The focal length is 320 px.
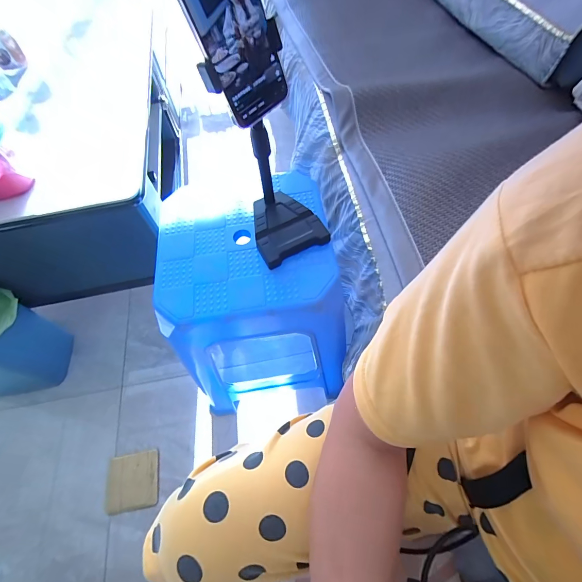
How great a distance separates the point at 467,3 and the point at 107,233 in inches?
42.49

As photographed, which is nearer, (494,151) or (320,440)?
(320,440)

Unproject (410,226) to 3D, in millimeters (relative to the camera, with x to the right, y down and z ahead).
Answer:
(196, -106, 520)

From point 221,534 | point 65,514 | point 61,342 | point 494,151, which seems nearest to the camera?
point 221,534

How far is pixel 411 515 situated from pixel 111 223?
2.252ft

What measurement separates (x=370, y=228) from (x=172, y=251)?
32.7 cm

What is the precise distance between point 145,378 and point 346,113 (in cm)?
82.0

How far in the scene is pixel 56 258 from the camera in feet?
2.332

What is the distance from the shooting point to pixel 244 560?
28.2cm

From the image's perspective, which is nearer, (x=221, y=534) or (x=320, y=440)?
(x=221, y=534)

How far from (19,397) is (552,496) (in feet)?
3.730

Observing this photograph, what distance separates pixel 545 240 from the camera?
0.408 feet

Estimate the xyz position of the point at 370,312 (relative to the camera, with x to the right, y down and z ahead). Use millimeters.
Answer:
(138, 37, 553)

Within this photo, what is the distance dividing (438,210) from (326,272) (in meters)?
0.226

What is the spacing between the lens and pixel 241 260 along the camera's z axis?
48.6cm

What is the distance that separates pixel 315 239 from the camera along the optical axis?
480 millimetres

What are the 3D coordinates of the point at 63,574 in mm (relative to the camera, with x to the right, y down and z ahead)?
(-488, 609, 684)

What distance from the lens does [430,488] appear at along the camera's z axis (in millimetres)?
321

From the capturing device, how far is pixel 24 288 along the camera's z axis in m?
0.752

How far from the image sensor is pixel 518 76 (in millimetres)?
691

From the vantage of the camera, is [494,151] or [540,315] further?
[494,151]

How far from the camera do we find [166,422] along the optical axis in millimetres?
818

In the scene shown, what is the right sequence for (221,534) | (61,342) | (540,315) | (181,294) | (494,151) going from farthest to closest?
(61,342) → (494,151) → (181,294) → (221,534) → (540,315)
